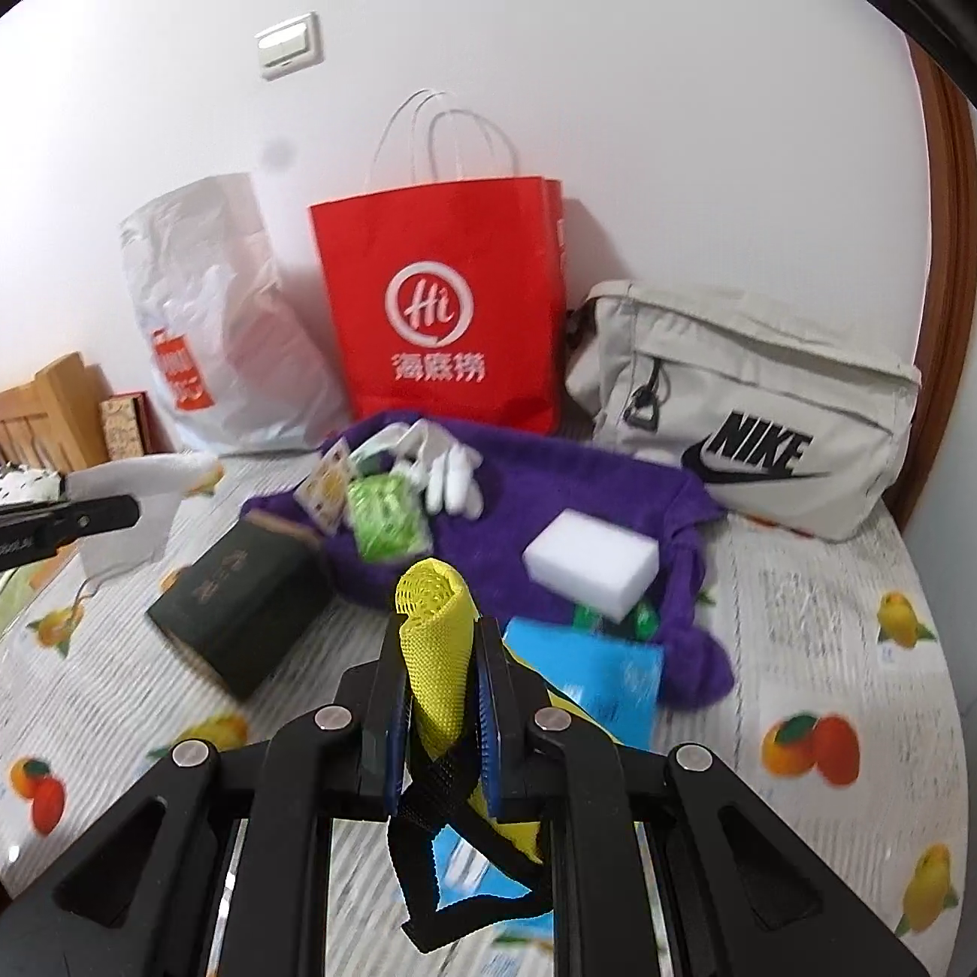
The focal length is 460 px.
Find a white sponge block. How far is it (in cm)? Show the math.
Pixel: (591, 561)
Opposite edges: (572, 601), (609, 523)
Size in the image = sqrt((609 - 572)^2 + (601 - 523)^2) = 86 px
Physical size: about 5.9 cm
Distance from the camera = focal length * physical size / size in the image = 460 * 5.9 / 86 = 31.6 cm
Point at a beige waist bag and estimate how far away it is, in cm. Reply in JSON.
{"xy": [748, 420], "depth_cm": 31.7}
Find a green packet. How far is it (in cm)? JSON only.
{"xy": [391, 518], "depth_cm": 35.1}
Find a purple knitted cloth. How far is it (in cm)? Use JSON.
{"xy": [583, 481], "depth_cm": 41.1}
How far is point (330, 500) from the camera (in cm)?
38.0
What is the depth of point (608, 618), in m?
0.287
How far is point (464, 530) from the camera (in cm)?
38.5
